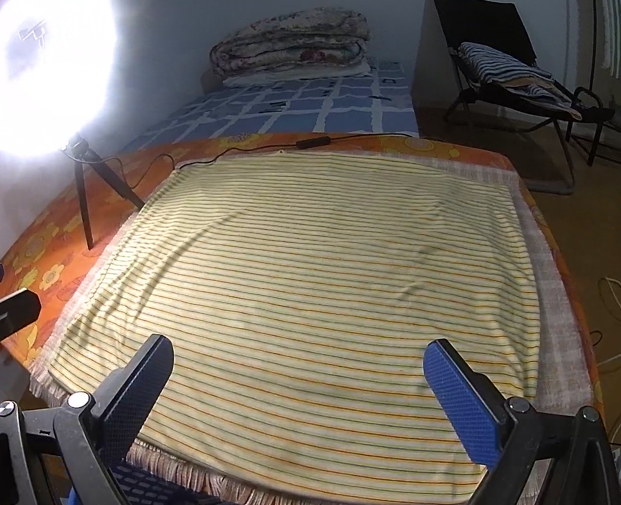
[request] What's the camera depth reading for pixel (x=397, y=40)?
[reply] Roughly 143.9 cm from the viewpoint.
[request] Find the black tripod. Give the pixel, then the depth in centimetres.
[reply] (x=84, y=202), 40.7 cm
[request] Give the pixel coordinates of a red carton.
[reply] I can't tell, because I don't see any red carton.
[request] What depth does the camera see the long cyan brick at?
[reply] I don't see any long cyan brick in this image.
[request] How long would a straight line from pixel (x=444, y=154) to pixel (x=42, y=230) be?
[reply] Straight line: 95.1 cm.
